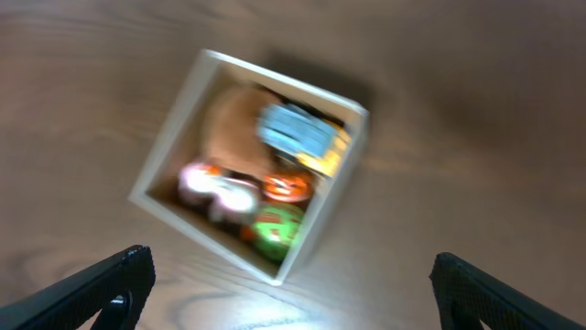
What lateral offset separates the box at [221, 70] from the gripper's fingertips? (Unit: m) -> 0.083 m to the left
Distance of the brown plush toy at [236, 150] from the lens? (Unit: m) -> 0.338 m
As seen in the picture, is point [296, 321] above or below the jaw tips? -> Below
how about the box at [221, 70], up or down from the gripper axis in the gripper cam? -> Up
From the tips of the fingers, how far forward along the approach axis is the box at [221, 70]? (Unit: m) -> 0.290 m
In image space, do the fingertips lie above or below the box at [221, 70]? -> Below
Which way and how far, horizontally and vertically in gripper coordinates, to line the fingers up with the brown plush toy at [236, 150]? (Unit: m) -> 0.063 m to the left / 0.056 m down
